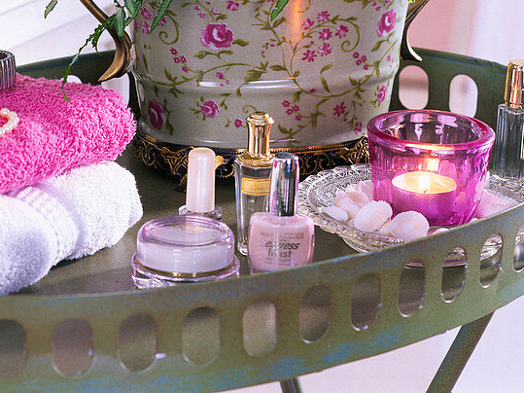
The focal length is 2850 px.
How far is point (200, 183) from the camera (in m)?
1.888
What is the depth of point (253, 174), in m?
1.925
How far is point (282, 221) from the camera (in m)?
1.879
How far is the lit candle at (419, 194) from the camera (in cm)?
194.6
